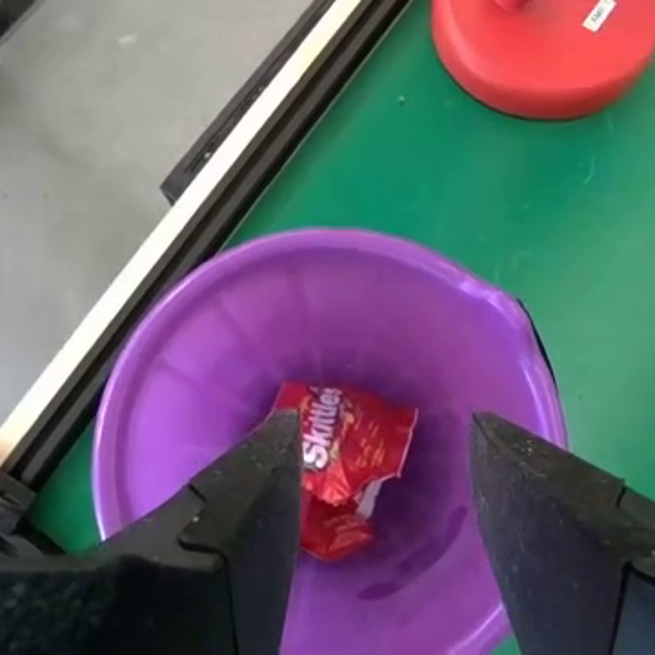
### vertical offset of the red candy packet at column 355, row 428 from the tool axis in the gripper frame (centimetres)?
down by 9.2

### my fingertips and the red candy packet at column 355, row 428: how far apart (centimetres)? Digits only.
19.2

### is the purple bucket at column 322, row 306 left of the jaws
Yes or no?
yes

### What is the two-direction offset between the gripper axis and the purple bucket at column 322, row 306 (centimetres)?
left by 1.6, then down by 2.4

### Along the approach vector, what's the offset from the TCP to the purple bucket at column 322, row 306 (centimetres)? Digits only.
15.8

